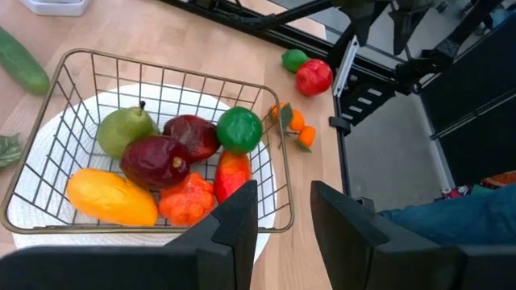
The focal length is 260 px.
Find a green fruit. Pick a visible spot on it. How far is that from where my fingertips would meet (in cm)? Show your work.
Where the fingertips would meet: pixel (284, 193), depth ≈ 11.0 cm
Green fruit: pixel (294, 59), depth ≈ 61.2 cm
Forward = object depth − fingertip depth = 61.2 − 11.0 = 50.2 cm
Right of the fingertips ≈ 7.1 cm
Down from the fingertips ≈ -22.6 cm
Total distance = √(forward² + right² + down²) = √(50.2² + 7.1² + (-22.6)²) = 55.5 cm
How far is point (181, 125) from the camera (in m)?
0.378
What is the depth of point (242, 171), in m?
0.388
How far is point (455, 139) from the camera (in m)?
2.087
